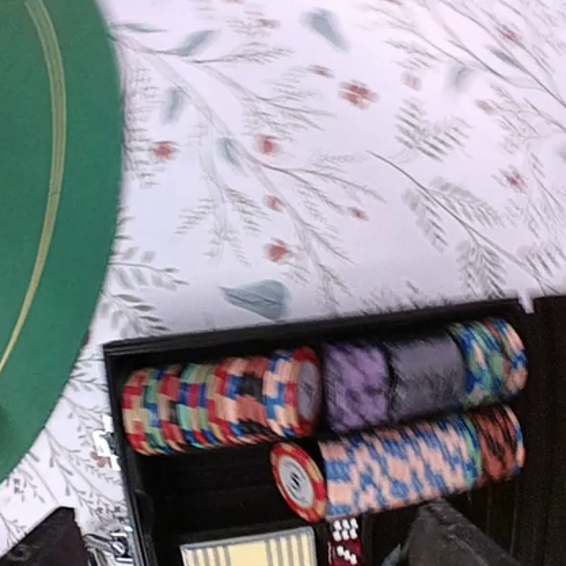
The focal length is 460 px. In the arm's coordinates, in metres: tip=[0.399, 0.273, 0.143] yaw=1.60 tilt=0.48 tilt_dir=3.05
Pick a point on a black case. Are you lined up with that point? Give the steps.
Black case: at (211, 494)
Where the gripper would land: (233, 430)
Gap right in the image ≈ -0.011 m
Gap up in the image ≈ -0.042 m
Image right, in the arm's axes = (cos(yaw), sin(yaw)) = (cos(1.60), sin(1.60)) = (-0.029, 1.000)
Image up, in the arm's axes = (-sin(yaw), cos(yaw)) = (-1.000, -0.029)
Move = gap right · image right + gap up · image up = -0.011 · (-0.029, 1.000) + (-0.042) · (-1.000, -0.029) = (0.042, -0.010) m
Target = tip + move = (0.399, 0.273) + (0.042, -0.010) = (0.441, 0.263) m
Length of the move = √(0.042² + (-0.010)²) = 0.043 m
Lined up (within 0.02 m)? 0.043 ≥ 0.02, so no
